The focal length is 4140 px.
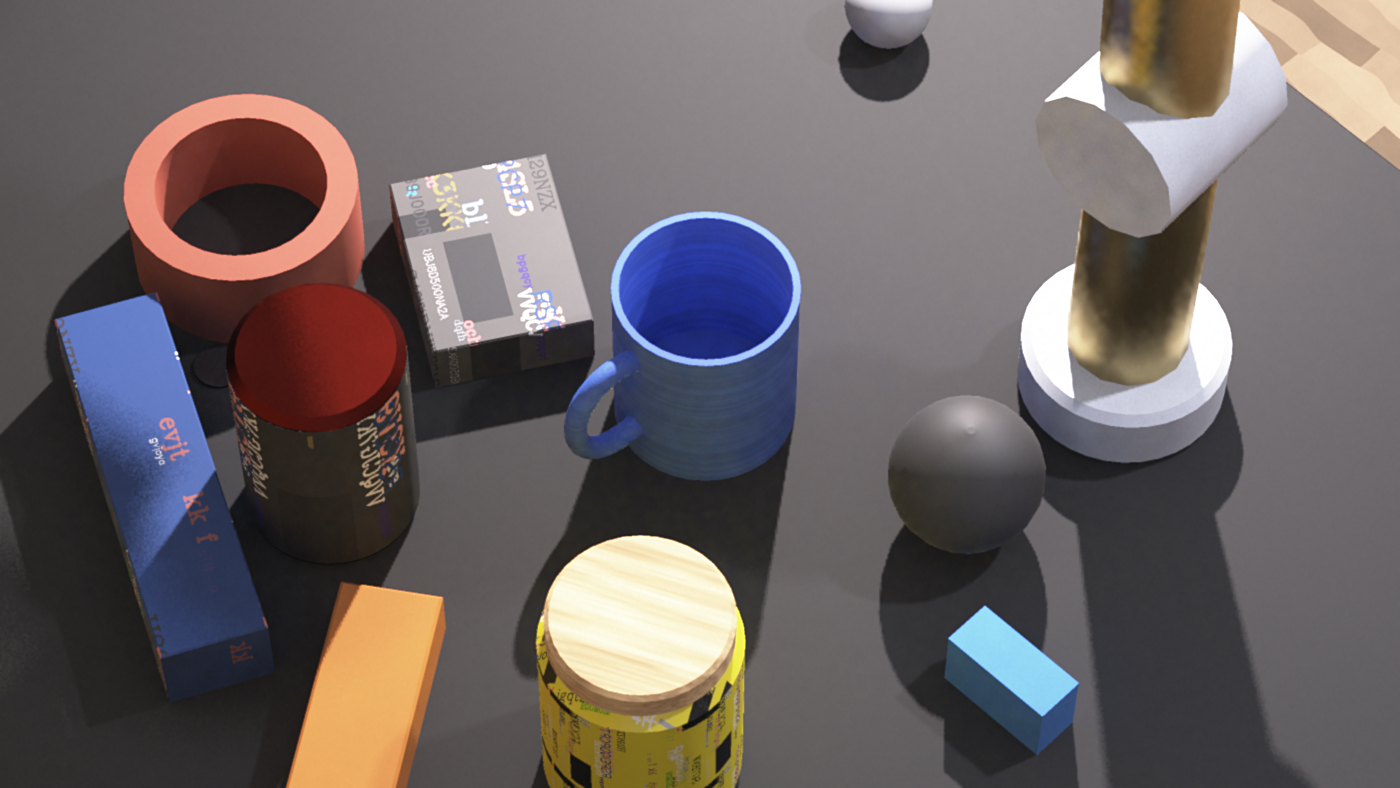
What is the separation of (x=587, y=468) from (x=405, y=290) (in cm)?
12.5

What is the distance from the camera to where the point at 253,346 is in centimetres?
168.9

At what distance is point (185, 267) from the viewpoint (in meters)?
1.788

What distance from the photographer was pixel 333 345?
1.689 m

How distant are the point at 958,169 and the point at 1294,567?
0.252 m

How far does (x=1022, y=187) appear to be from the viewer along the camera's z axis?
6.147 ft

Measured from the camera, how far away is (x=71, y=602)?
1748 millimetres

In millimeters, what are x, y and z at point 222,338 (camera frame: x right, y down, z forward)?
(-210, -24, 1821)

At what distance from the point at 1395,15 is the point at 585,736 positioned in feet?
5.368

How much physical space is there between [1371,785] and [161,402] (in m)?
0.533

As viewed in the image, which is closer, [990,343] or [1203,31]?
[1203,31]

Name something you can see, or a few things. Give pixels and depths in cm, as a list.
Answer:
- can (324, 422): 167.0 cm

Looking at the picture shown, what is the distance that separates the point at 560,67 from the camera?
1912 mm

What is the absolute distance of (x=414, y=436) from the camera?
1.738 m

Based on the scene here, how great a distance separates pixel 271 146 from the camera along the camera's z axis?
1849 millimetres

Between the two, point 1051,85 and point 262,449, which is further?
point 1051,85

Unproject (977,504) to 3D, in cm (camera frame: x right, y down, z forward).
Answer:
(11.5, 4.6, 171.5)

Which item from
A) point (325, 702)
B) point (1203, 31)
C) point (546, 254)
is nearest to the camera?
point (1203, 31)
